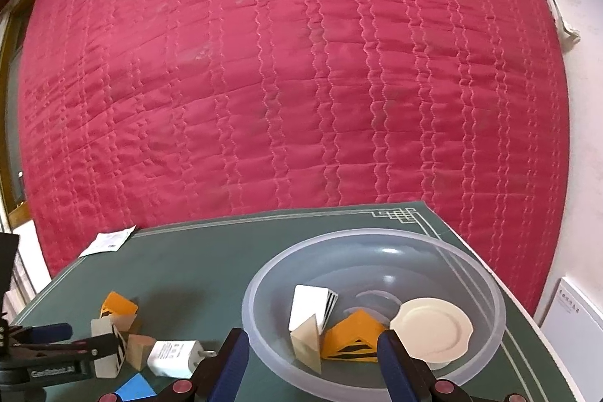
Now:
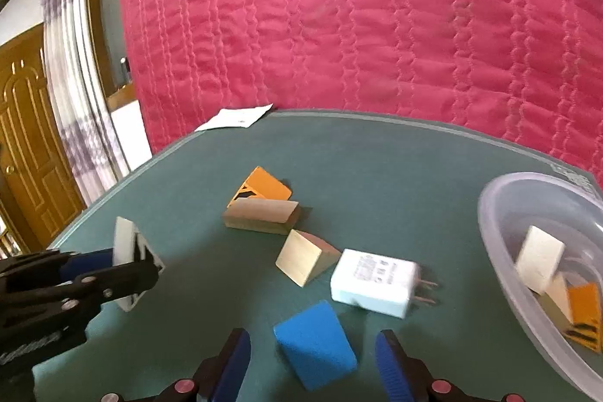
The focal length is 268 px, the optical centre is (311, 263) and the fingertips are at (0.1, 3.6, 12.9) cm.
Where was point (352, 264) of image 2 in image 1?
[158, 350]
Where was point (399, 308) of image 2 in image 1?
[187, 372]
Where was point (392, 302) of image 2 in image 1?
[182, 369]
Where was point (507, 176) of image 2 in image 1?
[285, 251]
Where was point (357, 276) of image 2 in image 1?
[160, 357]
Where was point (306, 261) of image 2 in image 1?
[138, 354]
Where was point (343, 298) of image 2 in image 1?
[159, 373]
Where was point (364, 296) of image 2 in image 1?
[167, 369]
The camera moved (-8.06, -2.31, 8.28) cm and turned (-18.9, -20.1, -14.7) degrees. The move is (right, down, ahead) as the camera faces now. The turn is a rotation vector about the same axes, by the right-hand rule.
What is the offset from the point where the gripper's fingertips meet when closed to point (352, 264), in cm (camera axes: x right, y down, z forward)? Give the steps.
Match in image 1: (158, 350)
Lens distortion: too large to triangulate
Estimated depth ≈ 14.7 cm
Right of the camera = (x − centre x) × depth ÷ focal length = (352 − 311) × 14.7 ÷ 268 = 2.2 cm
Down from the camera = (y − centre y) × depth ÷ focal length = (264 − 263) × 14.7 ÷ 268 = 0.1 cm
From the fingertips = (right, down, depth) − fingertips = (2.2, 0.1, 14.7) − (0.1, 3.6, 12.9) = (2.1, -3.5, 1.8) cm
Would the fingertips close on that exact spot? no
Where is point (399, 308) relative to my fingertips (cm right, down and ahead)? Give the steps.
Match in image 1: (187, 372)
Lens distortion: too large to triangulate
Estimated depth ≈ 13.2 cm
Right of the camera ≈ 4.5 cm
Down from the camera ≈ 2.3 cm
From the fingertips = (right, down, depth) − fingertips = (4.5, 2.3, 13.2) − (0.1, 3.6, 12.9) = (4.4, -1.3, 0.3) cm
Would the fingertips close on that exact spot? maybe
